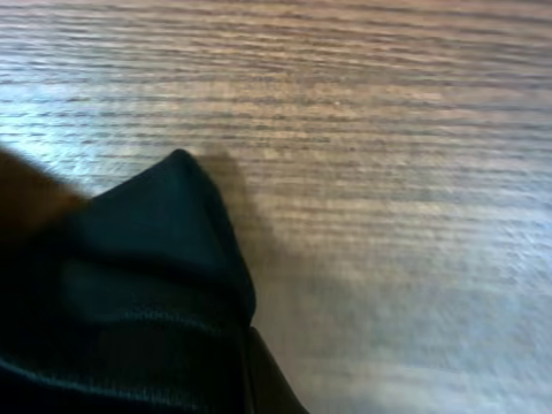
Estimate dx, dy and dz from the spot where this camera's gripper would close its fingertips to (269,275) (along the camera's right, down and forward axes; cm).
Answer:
(0.9, -1.7, 0.5)

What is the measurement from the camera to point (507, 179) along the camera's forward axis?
0.094 metres

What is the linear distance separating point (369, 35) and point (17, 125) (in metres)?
0.094

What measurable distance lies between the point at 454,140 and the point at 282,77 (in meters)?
0.044

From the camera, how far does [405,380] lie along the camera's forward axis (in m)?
0.104

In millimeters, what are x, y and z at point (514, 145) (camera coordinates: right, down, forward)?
(55, -14, 93)

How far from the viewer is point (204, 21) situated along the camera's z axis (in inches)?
3.50

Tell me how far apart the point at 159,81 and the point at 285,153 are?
0.037 metres

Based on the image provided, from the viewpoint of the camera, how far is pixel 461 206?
96 millimetres

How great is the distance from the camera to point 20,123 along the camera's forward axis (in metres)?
0.094

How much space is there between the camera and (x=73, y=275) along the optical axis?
9.1 centimetres

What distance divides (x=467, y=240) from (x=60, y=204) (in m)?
0.107

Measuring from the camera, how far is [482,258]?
0.320 feet

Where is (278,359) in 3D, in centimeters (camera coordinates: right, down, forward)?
(0.1, 4.2, 10.3)

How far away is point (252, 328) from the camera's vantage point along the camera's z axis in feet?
0.305

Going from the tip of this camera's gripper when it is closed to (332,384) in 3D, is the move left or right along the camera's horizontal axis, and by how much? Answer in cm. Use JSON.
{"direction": "right", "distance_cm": 2.6}

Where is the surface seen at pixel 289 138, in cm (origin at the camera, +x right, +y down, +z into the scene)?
(0.3, -1.7, 9.3)

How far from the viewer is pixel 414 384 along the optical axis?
4.08 inches

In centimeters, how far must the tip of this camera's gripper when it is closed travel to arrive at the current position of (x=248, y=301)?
1.1

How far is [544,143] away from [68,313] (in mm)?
121

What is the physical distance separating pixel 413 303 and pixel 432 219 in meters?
0.022
